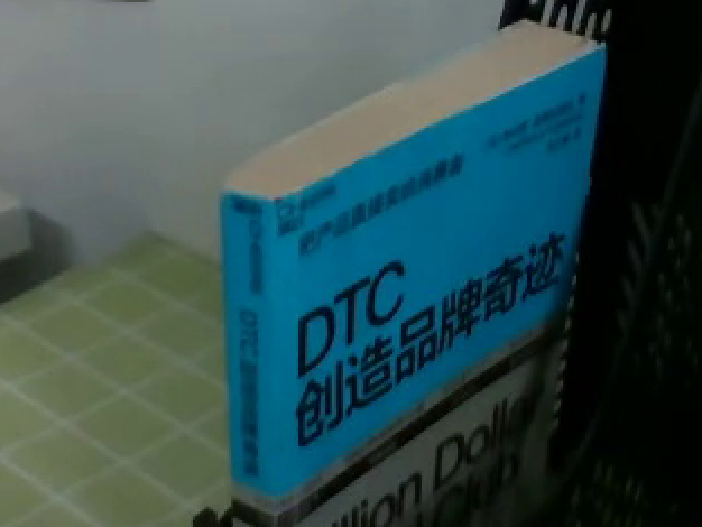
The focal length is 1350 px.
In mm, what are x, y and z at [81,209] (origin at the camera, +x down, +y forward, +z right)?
(-34, 871, -172)

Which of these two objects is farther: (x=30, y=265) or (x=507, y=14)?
(x=30, y=265)

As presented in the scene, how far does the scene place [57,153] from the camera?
86.1cm

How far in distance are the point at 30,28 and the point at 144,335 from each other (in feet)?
0.721

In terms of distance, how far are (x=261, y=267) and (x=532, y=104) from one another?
5.59 inches

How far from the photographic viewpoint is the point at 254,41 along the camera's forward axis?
29.05 inches

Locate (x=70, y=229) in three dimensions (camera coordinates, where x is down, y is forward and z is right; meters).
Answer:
(-0.022, 0.885, -0.182)

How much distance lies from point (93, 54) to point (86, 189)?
93mm

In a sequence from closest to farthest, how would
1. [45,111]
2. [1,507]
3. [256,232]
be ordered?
[256,232], [1,507], [45,111]

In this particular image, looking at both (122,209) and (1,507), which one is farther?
(122,209)

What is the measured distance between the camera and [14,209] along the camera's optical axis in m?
0.823

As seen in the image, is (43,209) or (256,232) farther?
(43,209)

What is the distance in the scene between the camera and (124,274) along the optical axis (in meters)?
0.783

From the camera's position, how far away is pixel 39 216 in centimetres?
89.5

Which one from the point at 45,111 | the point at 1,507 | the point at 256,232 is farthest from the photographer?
the point at 45,111

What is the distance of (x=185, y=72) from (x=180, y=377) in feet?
0.607

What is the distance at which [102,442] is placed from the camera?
64.7 cm

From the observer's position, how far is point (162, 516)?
60.2 cm

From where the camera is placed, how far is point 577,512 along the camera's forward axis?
1.775 feet

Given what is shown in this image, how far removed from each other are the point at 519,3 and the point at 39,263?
1.561 feet

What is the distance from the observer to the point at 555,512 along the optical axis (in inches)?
20.95

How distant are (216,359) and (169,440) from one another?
0.071 meters

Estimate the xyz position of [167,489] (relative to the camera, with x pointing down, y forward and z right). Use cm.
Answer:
(10.4, 61.8, -8.5)
